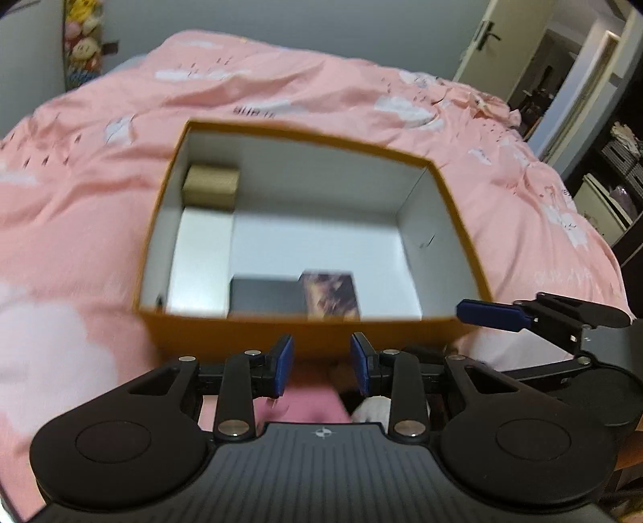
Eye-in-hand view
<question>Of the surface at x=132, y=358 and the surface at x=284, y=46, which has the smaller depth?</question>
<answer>The surface at x=132, y=358.</answer>
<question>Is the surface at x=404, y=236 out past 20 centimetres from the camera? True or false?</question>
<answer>True.</answer>
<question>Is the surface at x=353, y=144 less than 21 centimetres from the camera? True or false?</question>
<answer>False.</answer>
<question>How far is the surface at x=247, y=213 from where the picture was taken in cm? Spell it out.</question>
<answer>Thirty-six centimetres.</answer>
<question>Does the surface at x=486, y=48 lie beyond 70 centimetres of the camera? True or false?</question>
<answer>True.</answer>
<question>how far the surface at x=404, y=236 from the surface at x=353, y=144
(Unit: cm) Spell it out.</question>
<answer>Fifteen centimetres.</answer>
